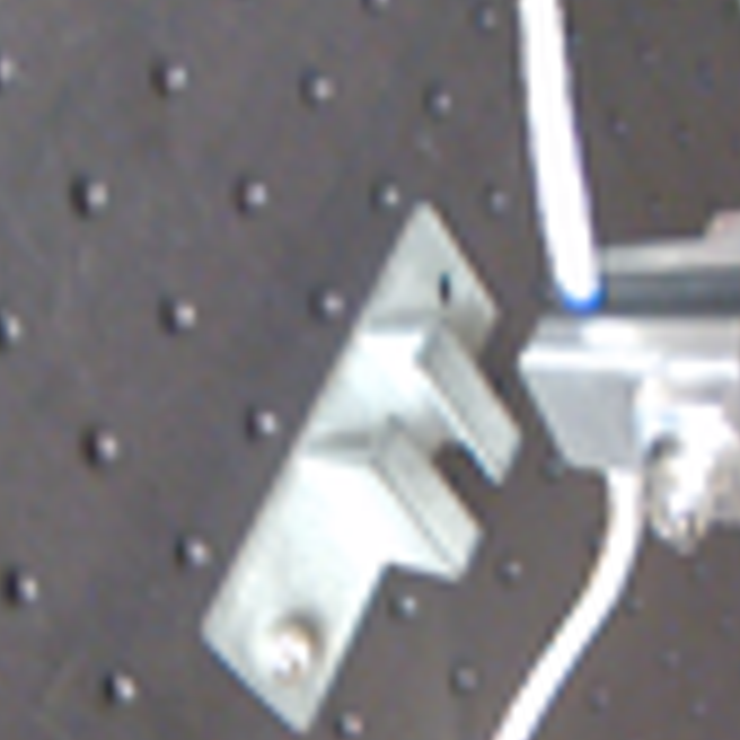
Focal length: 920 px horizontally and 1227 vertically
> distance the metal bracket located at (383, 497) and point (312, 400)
27mm.
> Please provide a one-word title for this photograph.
Hardware
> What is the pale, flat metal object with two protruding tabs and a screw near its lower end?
It is a metal bracket.
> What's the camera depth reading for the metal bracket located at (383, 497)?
180mm.
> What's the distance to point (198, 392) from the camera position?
181mm.
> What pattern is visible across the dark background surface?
Regularly spaced small dots
